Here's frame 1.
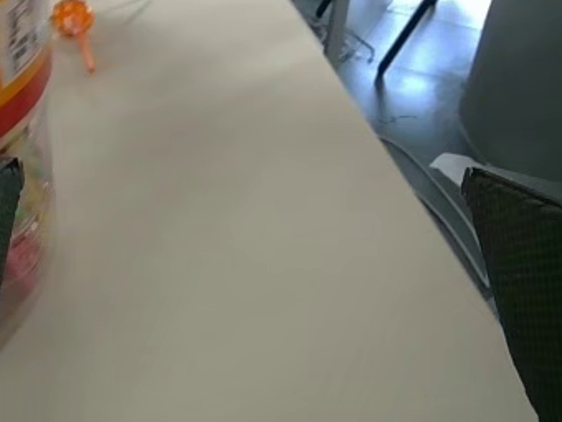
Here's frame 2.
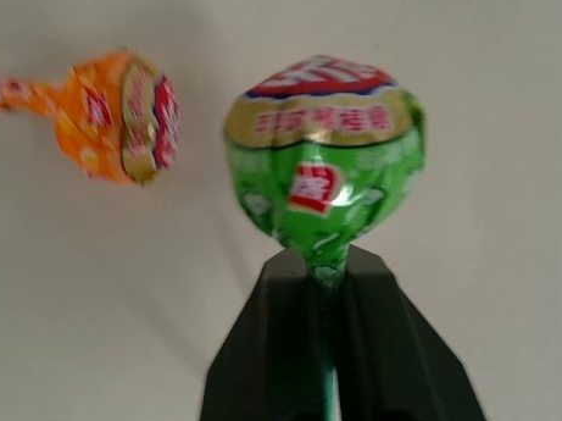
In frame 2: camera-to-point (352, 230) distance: 72 millimetres
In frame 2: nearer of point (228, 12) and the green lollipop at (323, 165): the green lollipop at (323, 165)
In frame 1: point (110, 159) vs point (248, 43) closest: point (110, 159)
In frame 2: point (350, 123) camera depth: 70 millimetres
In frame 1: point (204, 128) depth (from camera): 324 millimetres
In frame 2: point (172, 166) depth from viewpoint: 126 millimetres
